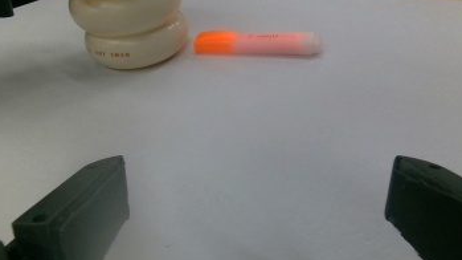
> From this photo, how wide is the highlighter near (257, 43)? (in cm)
The highlighter near (257, 43) has a width of 2.0 cm.
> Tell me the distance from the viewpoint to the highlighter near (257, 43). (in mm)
In camera coordinates, the highlighter near (257, 43) has a depth of 265 mm.
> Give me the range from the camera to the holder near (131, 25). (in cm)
The holder near (131, 25) is at a depth of 24.1 cm.
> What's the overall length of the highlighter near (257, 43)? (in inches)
The maximum extent of the highlighter near (257, 43) is roughly 4.7 in.
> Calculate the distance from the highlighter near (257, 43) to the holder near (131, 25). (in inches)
The straight-line distance between the highlighter near (257, 43) and the holder near (131, 25) is 4.4 in.
